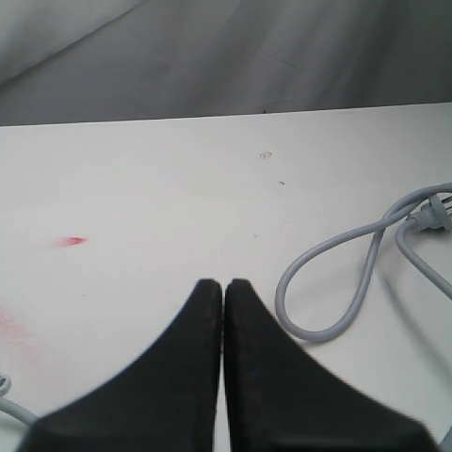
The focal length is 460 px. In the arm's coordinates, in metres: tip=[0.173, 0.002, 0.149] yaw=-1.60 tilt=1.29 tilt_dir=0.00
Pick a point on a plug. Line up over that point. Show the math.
Plug: pixel (437, 214)
Spot straight below the gripper: below the picture
Gap right in the picture ≈ 0.178 m
Gap up in the picture ≈ 0.240 m
Picture right, in the arm's axes = (cos(yaw), sin(yaw)) = (cos(-1.60), sin(-1.60)) = (-0.029, -1.000)
Picture up, in the arm's axes = (-sin(yaw), cos(yaw)) = (1.000, -0.029)
Move = gap right × picture right + gap up × picture up = 0.178 × (-0.029, -1.000) + 0.240 × (1.000, -0.029) = (0.235, -0.185) m
Goal = tip + move = (0.173, 0.002) + (0.235, -0.185) = (0.408, -0.183) m
Distance to move = √(0.235² + (-0.185)²) = 0.299 m
Lined up before moving (within 0.02 m)? 0.299 ≥ 0.02, so no
